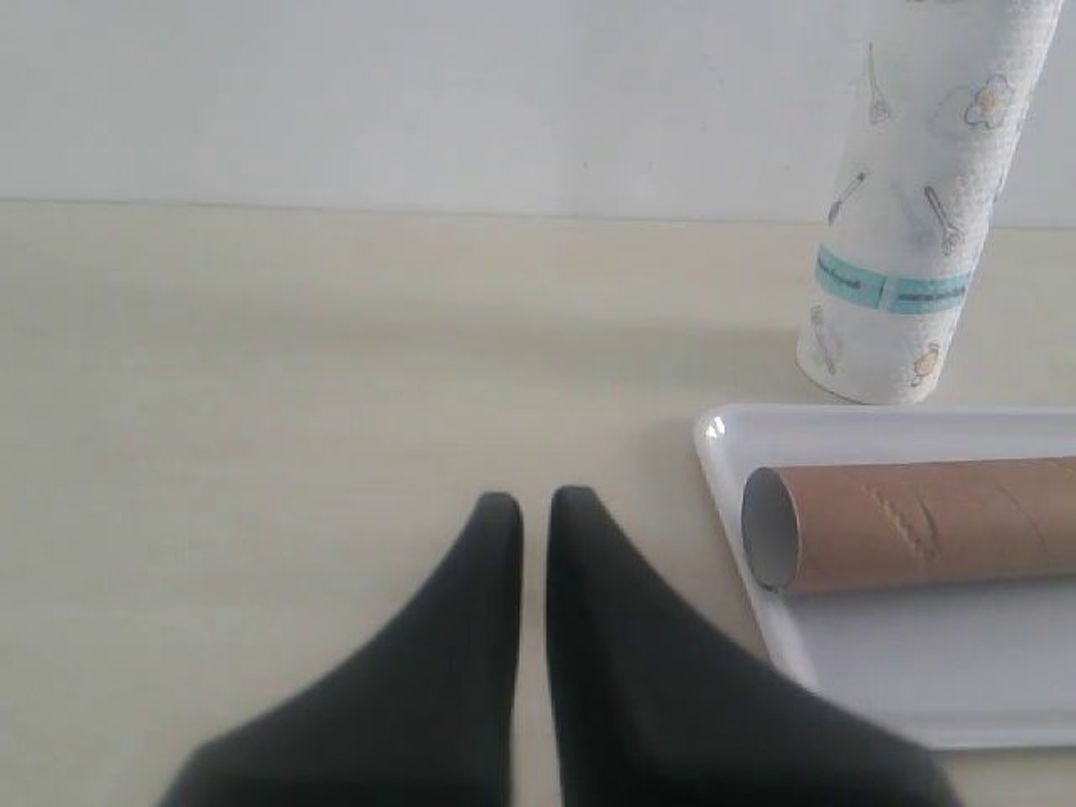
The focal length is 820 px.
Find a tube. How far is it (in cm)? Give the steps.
Position in the image: (925, 527)
Edges: (907, 464), (911, 585)
Span in pixels = √((911 - 907)² + (585 - 464)²) = 121 px
Physical span ≈ 4.9 cm
Depth = focal length · physical span / span in pixels = 820 · 4.9 / 121 = 33.2 cm
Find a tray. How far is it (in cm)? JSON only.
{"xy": [944, 675], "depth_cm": 31.9}
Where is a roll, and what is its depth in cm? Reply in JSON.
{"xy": [915, 202], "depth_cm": 41.5}
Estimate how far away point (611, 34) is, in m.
0.611
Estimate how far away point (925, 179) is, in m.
0.407
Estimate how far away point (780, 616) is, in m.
0.336
